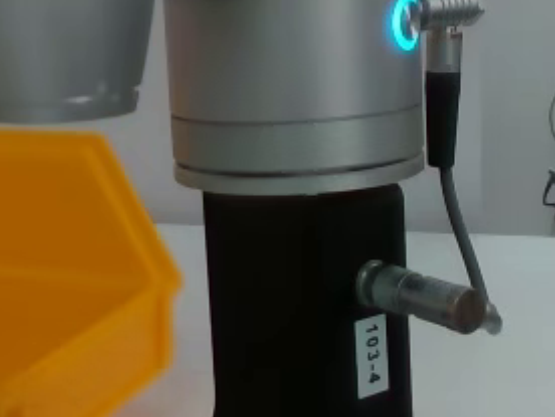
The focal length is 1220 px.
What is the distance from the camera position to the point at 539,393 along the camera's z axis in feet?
1.756

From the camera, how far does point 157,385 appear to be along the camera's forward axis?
54.7cm

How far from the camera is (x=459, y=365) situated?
0.566 meters

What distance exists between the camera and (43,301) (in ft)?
1.724

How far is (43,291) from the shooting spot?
20.63 inches

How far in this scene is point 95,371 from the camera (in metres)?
0.447

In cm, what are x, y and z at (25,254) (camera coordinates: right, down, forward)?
(-10.9, 2.0, 52.4)

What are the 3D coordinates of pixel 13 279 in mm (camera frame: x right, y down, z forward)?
(-114, 31, 526)

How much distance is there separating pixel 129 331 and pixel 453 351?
18.0 cm

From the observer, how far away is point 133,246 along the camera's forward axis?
0.512m

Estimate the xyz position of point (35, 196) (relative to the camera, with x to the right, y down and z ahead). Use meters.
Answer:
(-0.103, -0.005, 0.518)

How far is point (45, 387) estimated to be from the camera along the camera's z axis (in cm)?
41.6

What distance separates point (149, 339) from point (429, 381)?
0.134 meters

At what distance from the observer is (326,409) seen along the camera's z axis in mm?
250
